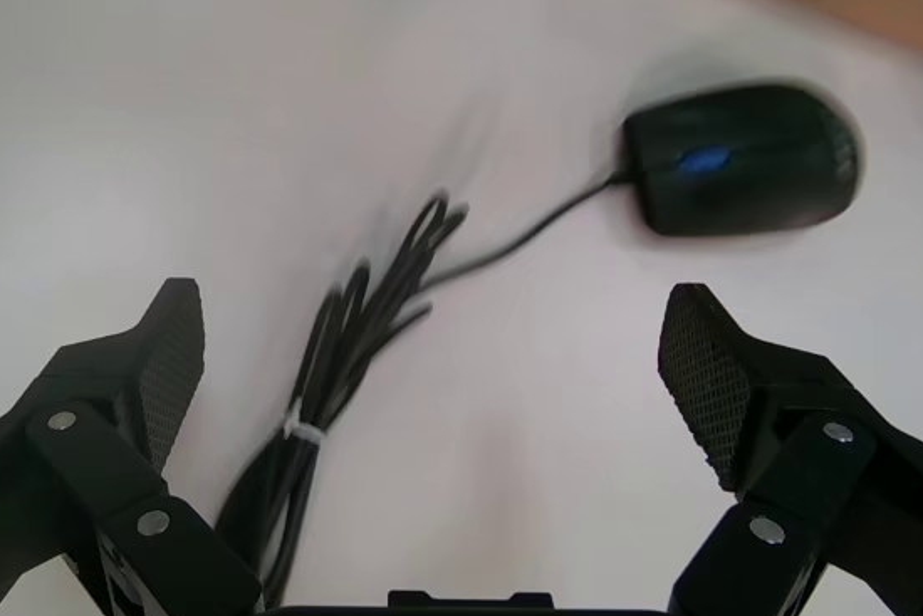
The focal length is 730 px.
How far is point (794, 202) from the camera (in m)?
0.267
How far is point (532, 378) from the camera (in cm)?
25.3
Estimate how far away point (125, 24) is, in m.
0.237
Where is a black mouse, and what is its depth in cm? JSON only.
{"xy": [740, 155], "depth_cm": 26.3}
